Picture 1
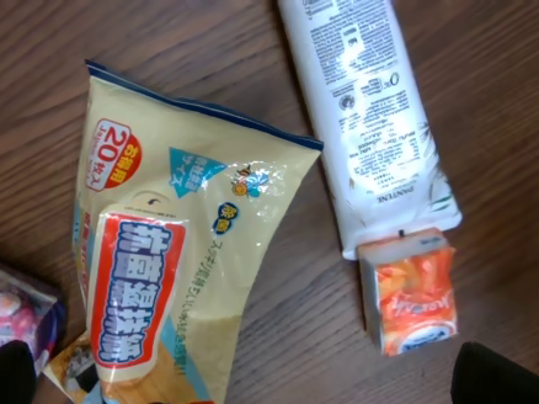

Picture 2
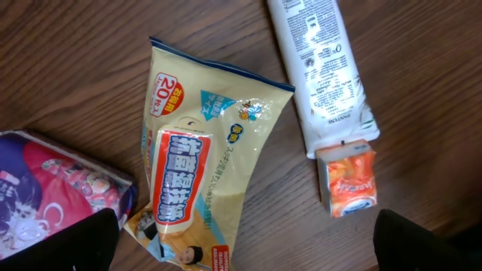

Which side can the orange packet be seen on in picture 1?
Right
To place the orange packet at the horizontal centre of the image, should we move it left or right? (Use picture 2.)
Left
